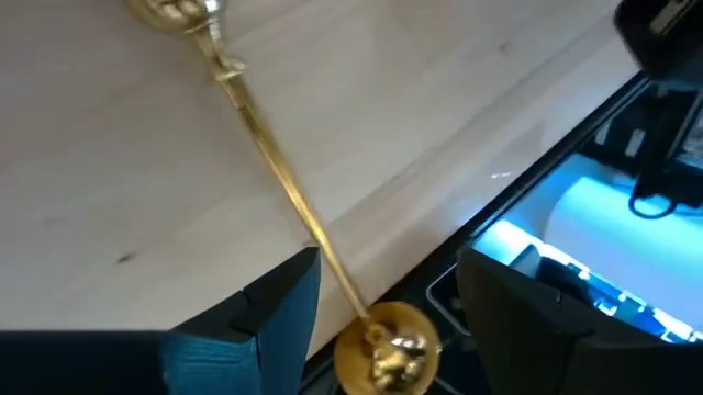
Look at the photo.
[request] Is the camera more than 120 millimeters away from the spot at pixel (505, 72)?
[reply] Yes.
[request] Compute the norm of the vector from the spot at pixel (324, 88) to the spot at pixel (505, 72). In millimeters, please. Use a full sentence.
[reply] The segment joining the spot at pixel (324, 88) and the spot at pixel (505, 72) has a length of 120 millimeters.
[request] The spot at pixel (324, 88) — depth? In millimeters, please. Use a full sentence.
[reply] From the look of it, the spot at pixel (324, 88) is 136 millimeters from the camera.
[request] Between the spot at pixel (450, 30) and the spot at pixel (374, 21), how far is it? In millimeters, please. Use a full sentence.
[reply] Measured in 3D, the distance from the spot at pixel (374, 21) to the spot at pixel (450, 30) is 45 millimeters.
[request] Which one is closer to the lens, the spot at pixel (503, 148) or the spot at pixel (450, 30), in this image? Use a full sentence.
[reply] In the comparison between the spot at pixel (503, 148) and the spot at pixel (450, 30), the closer to the camera is the spot at pixel (450, 30).
